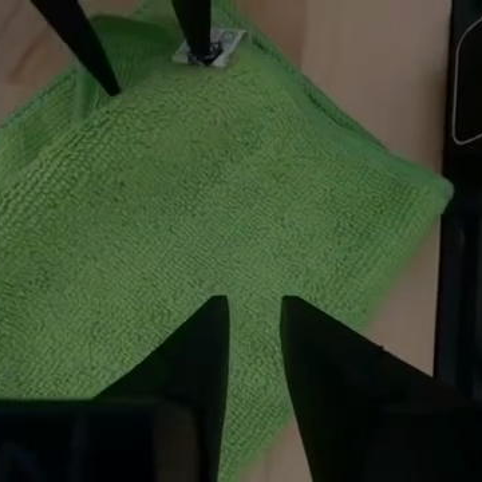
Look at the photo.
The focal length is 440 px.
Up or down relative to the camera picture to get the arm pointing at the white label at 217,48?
Up, in its own frame.

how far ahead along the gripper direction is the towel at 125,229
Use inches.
The towel at 125,229: 2.4 inches.

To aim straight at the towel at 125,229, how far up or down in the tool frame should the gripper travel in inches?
Move 0.2 inches up.

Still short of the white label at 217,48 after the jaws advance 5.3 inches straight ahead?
nope

